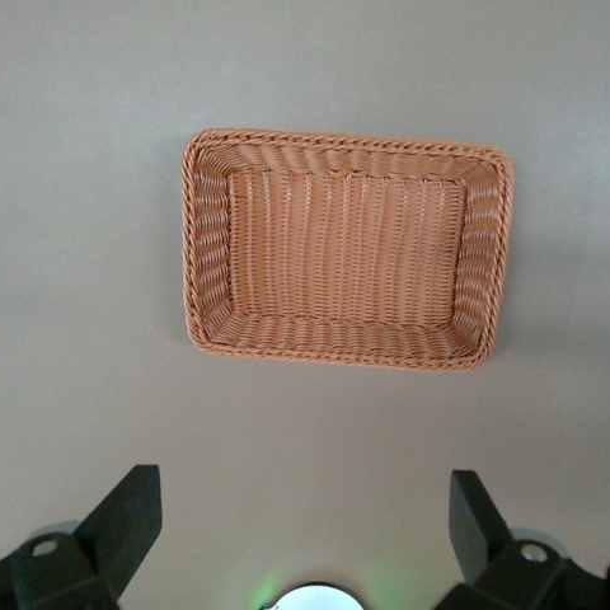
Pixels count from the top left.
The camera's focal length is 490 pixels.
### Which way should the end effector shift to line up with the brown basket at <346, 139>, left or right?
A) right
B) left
A

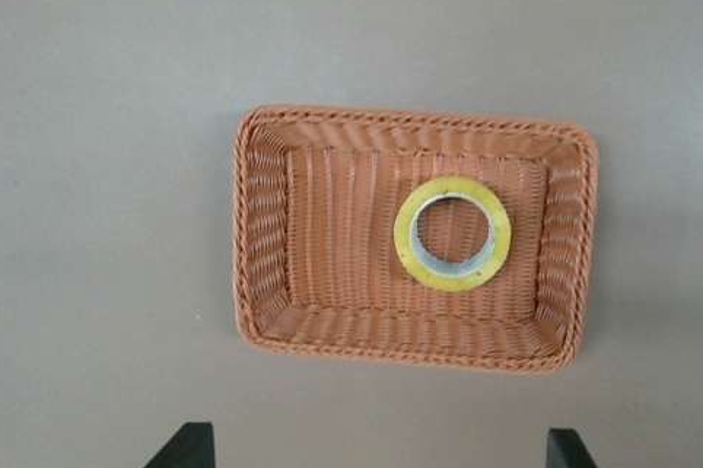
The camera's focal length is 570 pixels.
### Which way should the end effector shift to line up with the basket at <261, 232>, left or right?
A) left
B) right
A

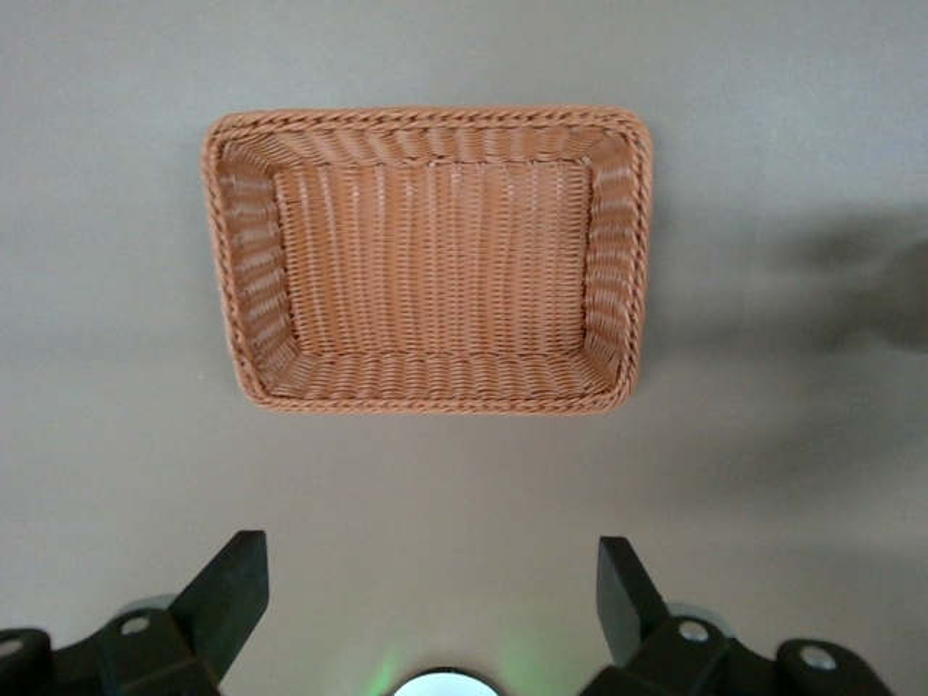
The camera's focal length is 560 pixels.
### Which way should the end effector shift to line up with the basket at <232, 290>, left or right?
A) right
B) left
B

